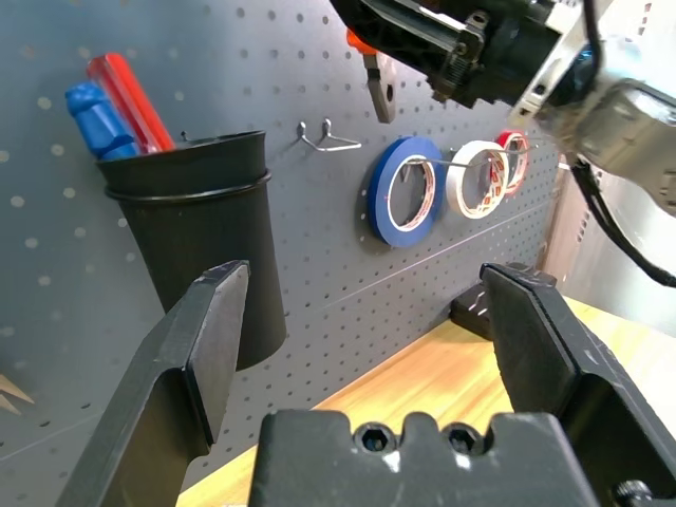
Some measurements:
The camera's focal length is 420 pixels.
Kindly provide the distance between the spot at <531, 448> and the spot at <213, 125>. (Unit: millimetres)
278
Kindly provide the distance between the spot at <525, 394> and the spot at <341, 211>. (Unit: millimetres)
309
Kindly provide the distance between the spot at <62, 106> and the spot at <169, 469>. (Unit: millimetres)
222
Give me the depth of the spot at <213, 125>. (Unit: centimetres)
28.5
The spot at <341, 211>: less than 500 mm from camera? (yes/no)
yes
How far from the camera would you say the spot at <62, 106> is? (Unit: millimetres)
224
